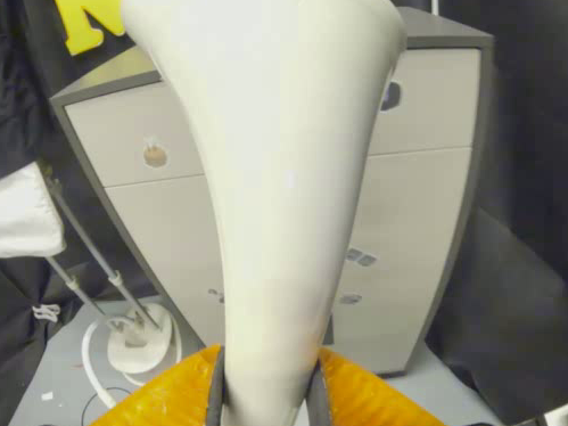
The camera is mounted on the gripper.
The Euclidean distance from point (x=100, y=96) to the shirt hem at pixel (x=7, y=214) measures 344 millimetres.
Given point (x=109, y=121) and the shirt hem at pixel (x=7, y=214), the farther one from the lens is the shirt hem at pixel (x=7, y=214).
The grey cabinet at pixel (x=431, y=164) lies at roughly 423 millimetres from the camera.
